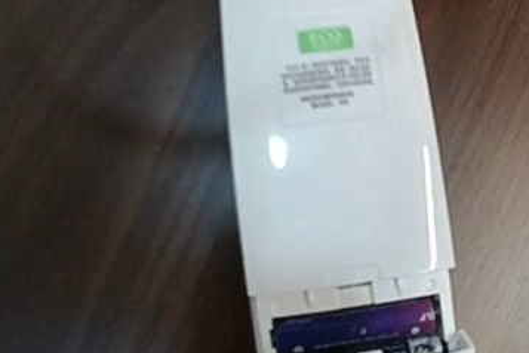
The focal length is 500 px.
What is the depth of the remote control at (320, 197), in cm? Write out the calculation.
Actual span ~ 5.4 cm
Opposite edges: (237, 210), (444, 178)
Apparent span = sqrt((444 - 237)**2 + (210 - 178)**2) = 209 px
Distance = focal length * actual span / apparent span = 500 * 5.4 / 209 = 12.9 cm
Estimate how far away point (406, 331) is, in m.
0.125
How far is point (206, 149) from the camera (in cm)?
14.1
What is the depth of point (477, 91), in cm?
15.3
